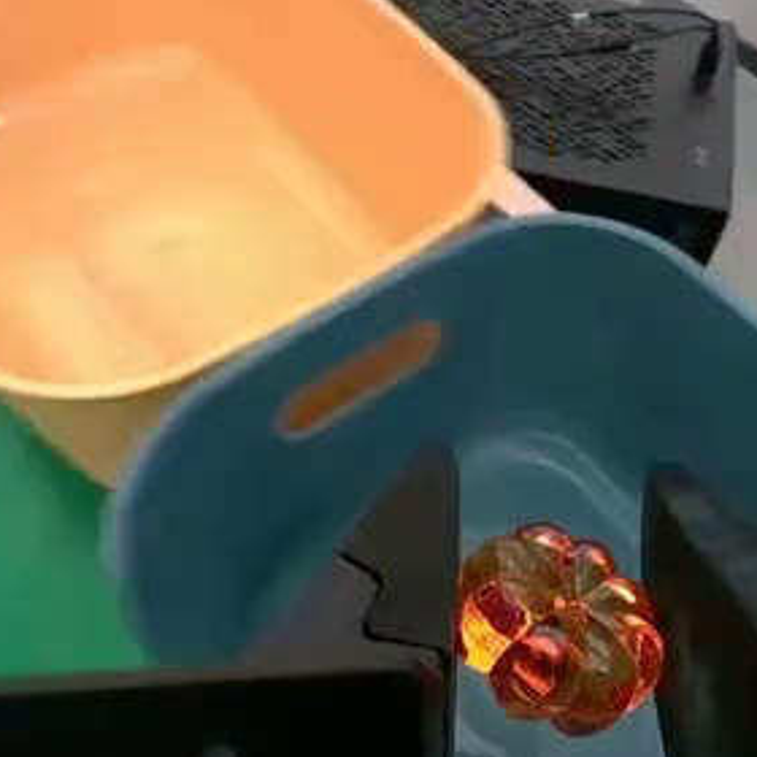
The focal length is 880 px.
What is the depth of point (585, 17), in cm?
74.1
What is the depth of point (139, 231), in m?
0.217
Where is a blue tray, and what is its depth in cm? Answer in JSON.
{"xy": [550, 350], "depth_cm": 16.5}
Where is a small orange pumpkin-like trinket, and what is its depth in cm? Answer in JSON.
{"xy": [555, 617], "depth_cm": 8.9}
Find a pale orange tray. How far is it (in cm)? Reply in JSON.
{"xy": [158, 136], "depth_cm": 23.6}
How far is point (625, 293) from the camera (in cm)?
15.3
